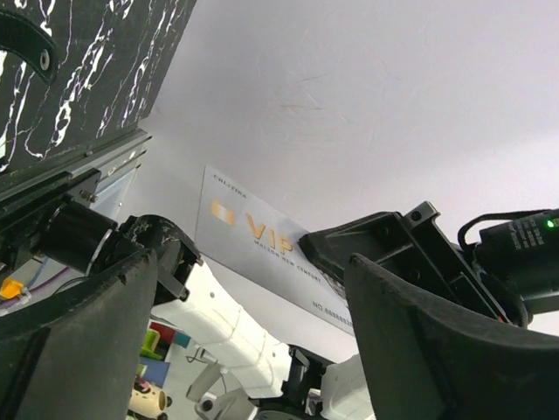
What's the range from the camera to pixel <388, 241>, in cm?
22.5
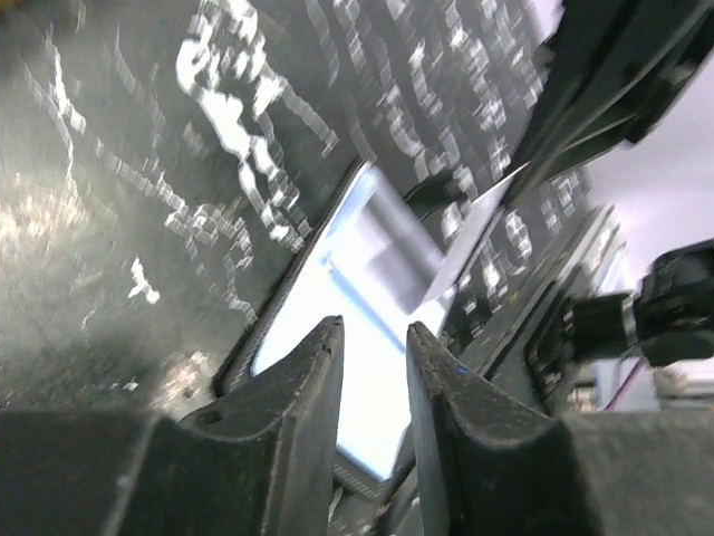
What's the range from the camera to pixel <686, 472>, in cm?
3.0
